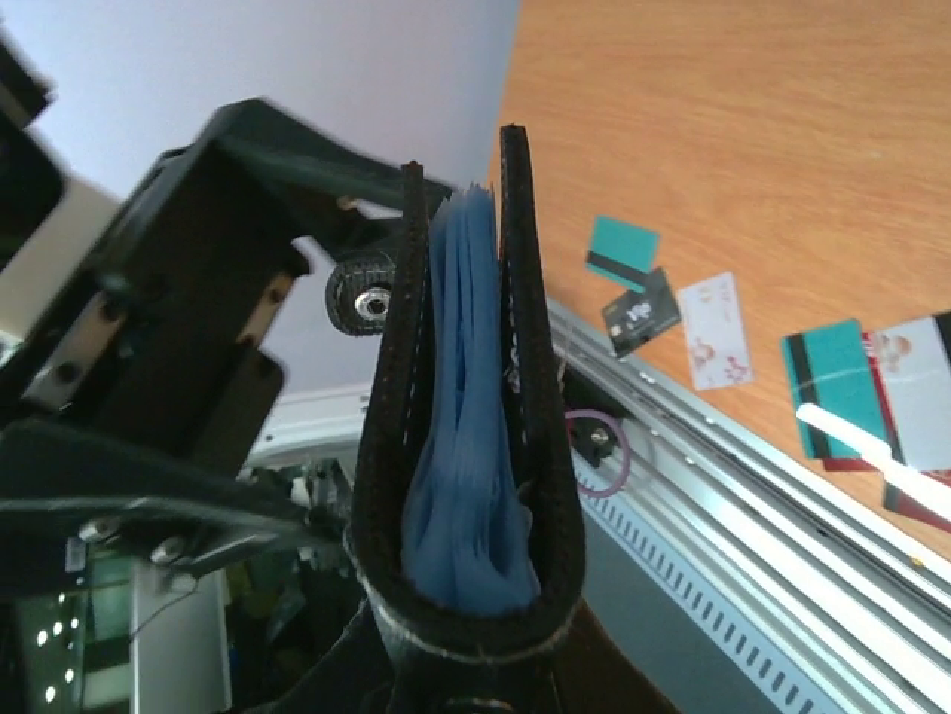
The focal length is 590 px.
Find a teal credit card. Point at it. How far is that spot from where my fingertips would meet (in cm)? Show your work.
Where the fingertips would meet: at (475, 560), depth ≈ 9.5 cm
Teal credit card: at (621, 252), depth ≈ 54.2 cm
Forward = object depth - fingertip depth = 54.2 - 9.5 = 44.7 cm
Right of the fingertips ≈ 13.9 cm
Down from the fingertips ≈ -12.7 cm
Total distance = √(forward² + right² + down²) = √(44.7² + 13.9² + (-12.7)²) = 48.5 cm
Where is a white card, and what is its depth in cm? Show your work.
Position in the image: (718, 348)
Edge pixels: (705, 281), (724, 386)
Span in pixels = √((724 - 705)² + (386 - 281)²) = 107 px
Actual span ≈ 8.4 cm
Depth = focal length · actual span / span in pixels = 590 · 8.4 / 107 = 46.3 cm
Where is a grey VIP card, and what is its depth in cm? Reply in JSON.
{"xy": [639, 316], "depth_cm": 52.6}
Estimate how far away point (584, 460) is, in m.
0.585
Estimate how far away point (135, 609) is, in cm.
83.2
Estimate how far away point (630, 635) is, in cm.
6.7
